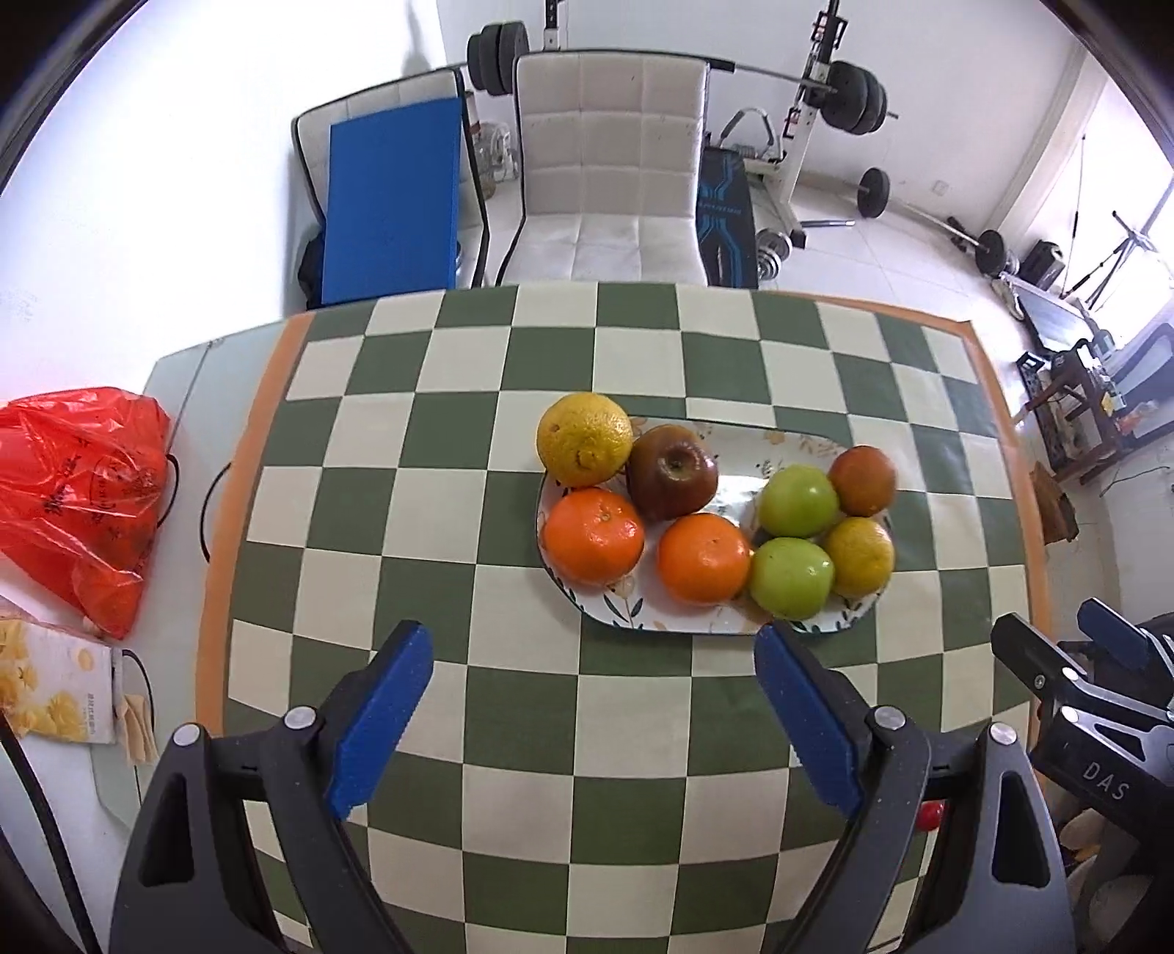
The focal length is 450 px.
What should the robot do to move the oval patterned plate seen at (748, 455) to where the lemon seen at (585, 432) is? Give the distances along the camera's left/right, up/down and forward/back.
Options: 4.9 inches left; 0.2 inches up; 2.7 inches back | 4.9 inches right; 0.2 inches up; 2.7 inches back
4.9 inches left; 0.2 inches up; 2.7 inches back
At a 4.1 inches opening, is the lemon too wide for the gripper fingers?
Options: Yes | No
No
